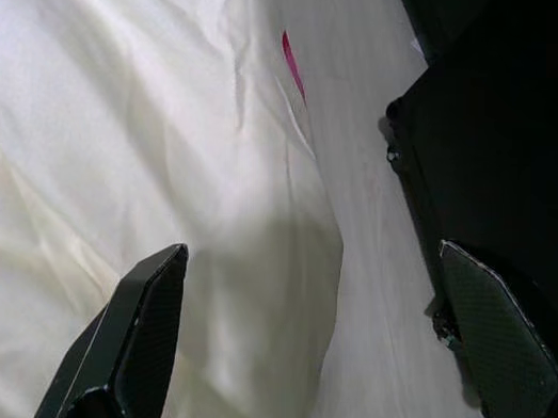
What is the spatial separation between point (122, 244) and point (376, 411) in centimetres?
57.2

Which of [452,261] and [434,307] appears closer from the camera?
[452,261]

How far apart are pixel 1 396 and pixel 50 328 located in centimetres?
2.0

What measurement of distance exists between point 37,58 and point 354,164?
64.3 centimetres

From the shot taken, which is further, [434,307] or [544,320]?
[434,307]

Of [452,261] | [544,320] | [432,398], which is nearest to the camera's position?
[544,320]

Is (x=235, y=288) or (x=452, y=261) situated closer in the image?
(x=452, y=261)

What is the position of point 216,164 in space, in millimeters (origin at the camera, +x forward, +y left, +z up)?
(159, 23, 16)

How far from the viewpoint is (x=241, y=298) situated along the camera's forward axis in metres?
0.15

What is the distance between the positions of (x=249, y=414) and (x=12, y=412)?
7.0 centimetres

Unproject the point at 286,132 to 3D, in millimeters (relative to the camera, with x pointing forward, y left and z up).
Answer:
(176, -3, 31)

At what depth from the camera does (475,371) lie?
0.10 meters

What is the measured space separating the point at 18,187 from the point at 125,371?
0.09 meters

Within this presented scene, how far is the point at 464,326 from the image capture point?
0.333 ft

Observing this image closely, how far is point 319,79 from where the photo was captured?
0.78m

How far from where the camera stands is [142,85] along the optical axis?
15.4 cm

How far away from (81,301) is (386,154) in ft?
2.27

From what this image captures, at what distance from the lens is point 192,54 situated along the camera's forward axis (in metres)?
0.16

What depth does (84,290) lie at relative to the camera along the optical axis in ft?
0.44

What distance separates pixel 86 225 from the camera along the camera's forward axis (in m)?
0.14

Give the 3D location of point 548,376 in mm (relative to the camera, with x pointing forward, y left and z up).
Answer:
(69, -42, -26)

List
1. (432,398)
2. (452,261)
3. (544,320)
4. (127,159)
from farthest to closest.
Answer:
1. (432,398)
2. (127,159)
3. (452,261)
4. (544,320)

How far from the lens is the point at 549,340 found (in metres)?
0.07
